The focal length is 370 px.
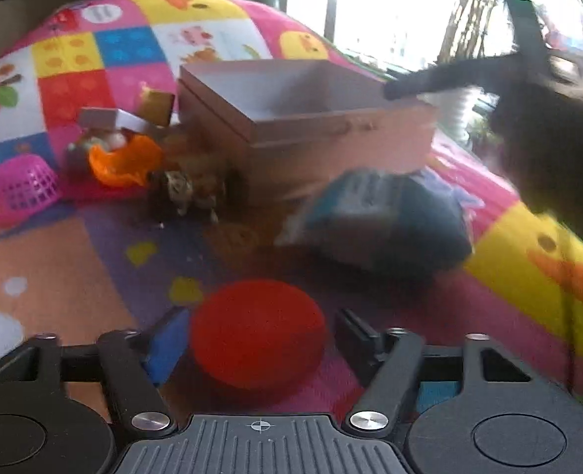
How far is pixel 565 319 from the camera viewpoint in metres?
0.209

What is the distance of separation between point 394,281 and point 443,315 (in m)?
0.039

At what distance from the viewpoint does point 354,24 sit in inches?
99.95

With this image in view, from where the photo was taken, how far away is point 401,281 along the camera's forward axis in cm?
23.0

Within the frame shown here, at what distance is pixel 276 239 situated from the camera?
0.249 m

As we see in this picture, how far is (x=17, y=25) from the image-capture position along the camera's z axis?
780 millimetres

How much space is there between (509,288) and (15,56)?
633 millimetres

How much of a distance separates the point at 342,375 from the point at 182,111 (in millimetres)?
314

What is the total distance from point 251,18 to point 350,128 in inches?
19.29

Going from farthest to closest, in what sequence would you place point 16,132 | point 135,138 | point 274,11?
point 274,11
point 16,132
point 135,138

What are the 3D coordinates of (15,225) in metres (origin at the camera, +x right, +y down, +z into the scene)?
(-0.208, -0.007, 0.224)

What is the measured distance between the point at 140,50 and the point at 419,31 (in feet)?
7.678

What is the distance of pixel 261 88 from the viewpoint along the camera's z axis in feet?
1.395

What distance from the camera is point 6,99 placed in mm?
335

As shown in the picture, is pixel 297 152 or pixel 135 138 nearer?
pixel 297 152

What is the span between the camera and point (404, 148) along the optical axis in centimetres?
32.9

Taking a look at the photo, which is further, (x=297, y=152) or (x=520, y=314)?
(x=297, y=152)

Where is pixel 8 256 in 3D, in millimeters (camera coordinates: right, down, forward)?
(-191, 15, 199)

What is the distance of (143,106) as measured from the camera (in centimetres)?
34.4

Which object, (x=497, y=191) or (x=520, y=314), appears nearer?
(x=520, y=314)

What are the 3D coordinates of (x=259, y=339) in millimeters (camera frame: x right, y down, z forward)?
(-12, 40, 141)

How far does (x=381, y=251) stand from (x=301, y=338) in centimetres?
9.1

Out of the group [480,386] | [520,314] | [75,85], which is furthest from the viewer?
[75,85]
